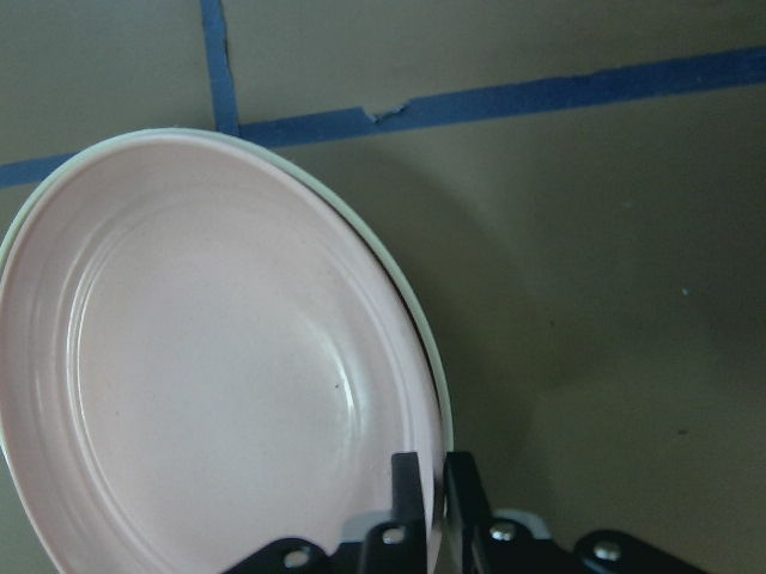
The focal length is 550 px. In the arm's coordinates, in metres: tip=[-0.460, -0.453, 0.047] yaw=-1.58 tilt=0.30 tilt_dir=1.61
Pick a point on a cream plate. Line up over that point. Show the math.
Cream plate: pixel (219, 371)
Where the gripper would land: (457, 432)
Offset right in the picture ≈ -0.089 m
Offset up in the picture ≈ 0.020 m
Picture right, in the arm's axes = (cos(yaw), sin(yaw)) = (cos(-1.58), sin(-1.58)) = (-0.009, -1.000)
Picture up, in the arm's axes = (-sin(yaw), cos(yaw)) = (1.000, -0.009)
Move = offset right · picture right + offset up · picture up = -0.089 · (-0.009, -1.000) + 0.020 · (1.000, -0.009) = (0.021, 0.089) m
New position = tip + move = (-0.460, -0.453) + (0.021, 0.089) = (-0.439, -0.364) m
Distance to move = √(0.021² + 0.089²) = 0.091 m
Lined up before the move (within 0.02 m)? 0.091 ≥ 0.02, so no
